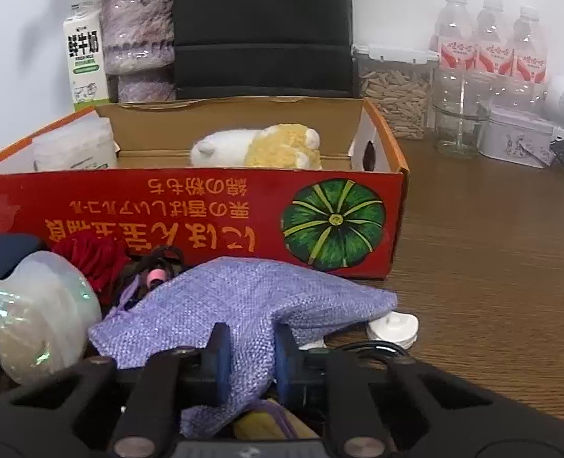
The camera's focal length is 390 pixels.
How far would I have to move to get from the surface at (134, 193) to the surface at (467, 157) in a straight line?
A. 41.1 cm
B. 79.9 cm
A.
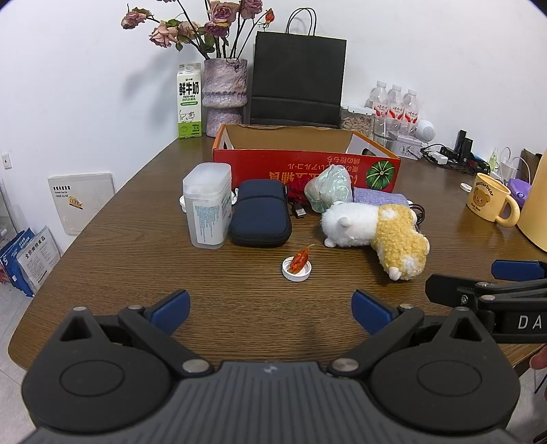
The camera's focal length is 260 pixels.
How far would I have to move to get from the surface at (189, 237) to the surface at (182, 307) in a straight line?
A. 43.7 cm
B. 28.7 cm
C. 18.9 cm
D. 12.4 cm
C.
